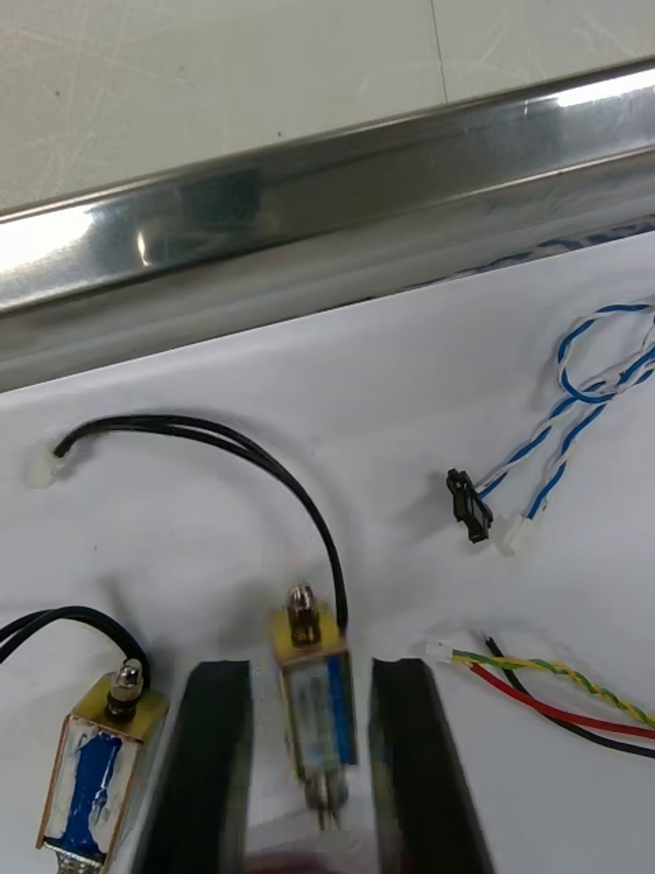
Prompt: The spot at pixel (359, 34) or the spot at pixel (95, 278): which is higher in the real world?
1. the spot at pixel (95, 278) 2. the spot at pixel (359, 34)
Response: 1

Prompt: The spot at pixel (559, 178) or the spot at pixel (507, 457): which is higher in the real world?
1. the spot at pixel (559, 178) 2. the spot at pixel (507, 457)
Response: 1

